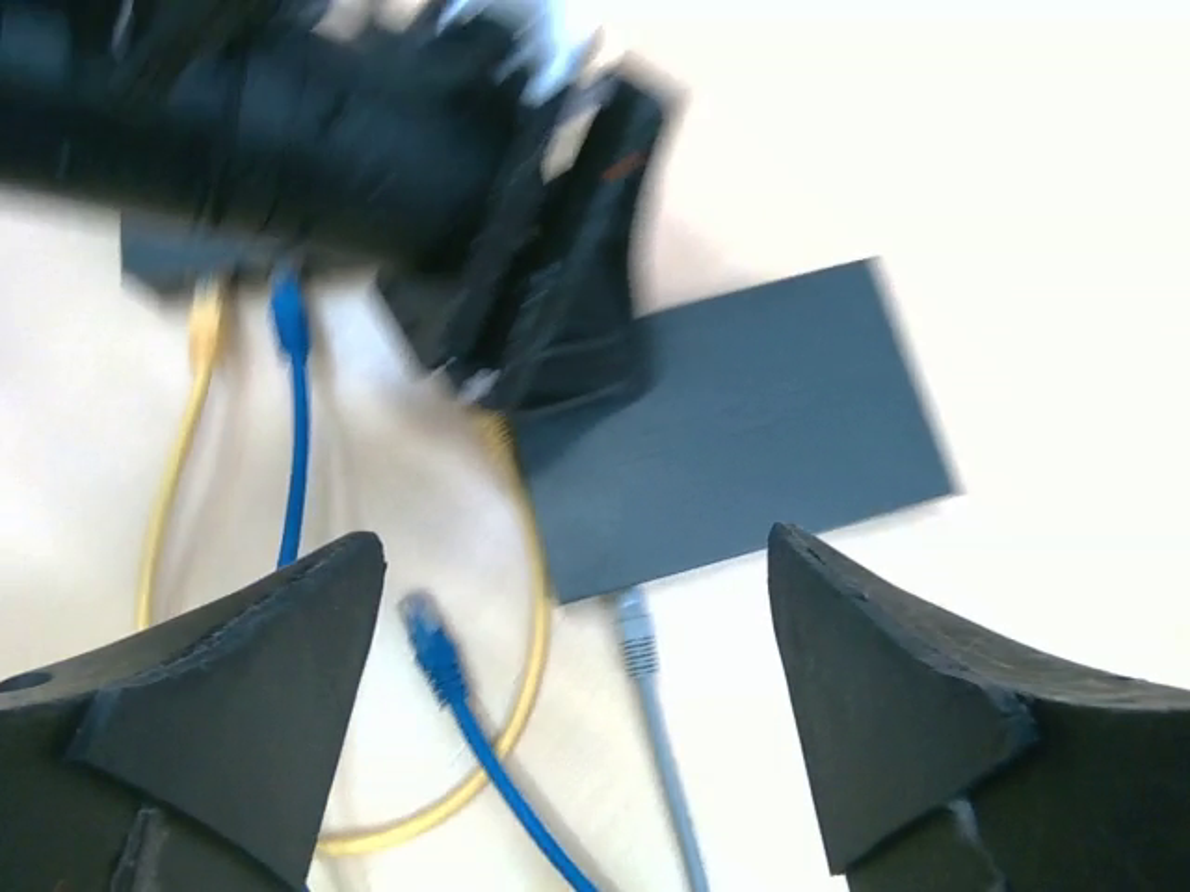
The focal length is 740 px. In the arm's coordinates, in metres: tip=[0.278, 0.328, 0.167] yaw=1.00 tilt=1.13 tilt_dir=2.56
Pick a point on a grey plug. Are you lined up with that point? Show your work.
Grey plug: at (638, 636)
Going straight down, the gripper lands at: (577, 589)
Error right in the picture ≈ 0.022 m
Error up in the picture ≈ -0.016 m
Picture right, in the arm's axes = (cos(yaw), sin(yaw)) = (cos(1.00), sin(1.00)) = (0.540, 0.841)
Picture up, in the arm's axes = (-sin(yaw), cos(yaw)) = (-0.841, 0.540)
Move = error right · picture right + error up · picture up = 0.022 · (0.540, 0.841) + (-0.016) · (-0.841, 0.540) = (0.025, 0.010) m
Goal = tip + move = (0.278, 0.328) + (0.025, 0.010) = (0.303, 0.338) m
Distance to move = √(0.025² + 0.010²) = 0.027 m
Lined up (within 0.02 m)? 0.027 ≥ 0.02, so no
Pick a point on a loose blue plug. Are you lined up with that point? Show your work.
Loose blue plug: at (430, 651)
Going straight down, the gripper lands at: (577, 589)
Error right in the picture ≈ -0.054 m
Error up in the picture ≈ -0.021 m
Picture right, in the arm's axes = (cos(yaw), sin(yaw)) = (cos(1.00), sin(1.00)) = (0.540, 0.841)
Picture up, in the arm's axes = (-sin(yaw), cos(yaw)) = (-0.841, 0.540)
Move = error right · picture right + error up · picture up = -0.054 · (0.540, 0.841) + (-0.021) · (-0.841, 0.540) = (-0.011, -0.057) m
Goal = tip + move = (0.278, 0.328) + (-0.011, -0.057) = (0.267, 0.271) m
Distance to move = √((-0.011)² + (-0.057)²) = 0.058 m
Lined up (within 0.02 m)? 0.058 ≥ 0.02, so no
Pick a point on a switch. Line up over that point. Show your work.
Switch: at (744, 428)
Going straight down, the gripper lands at: (577, 589)
Error right in the picture ≈ 0.063 m
Error up in the picture ≈ 0.058 m
Picture right, in the arm's axes = (cos(yaw), sin(yaw)) = (cos(1.00), sin(1.00)) = (0.540, 0.841)
Picture up, in the arm's axes = (-sin(yaw), cos(yaw)) = (-0.841, 0.540)
Move = error right · picture right + error up · picture up = 0.063 · (0.540, 0.841) + 0.058 · (-0.841, 0.540) = (-0.015, 0.084) m
Goal = tip + move = (0.278, 0.328) + (-0.015, 0.084) = (0.263, 0.412) m
Distance to move = √((-0.015)² + 0.084²) = 0.085 m
Lined up already (within 0.02 m)? 0.085 ≥ 0.02, so no
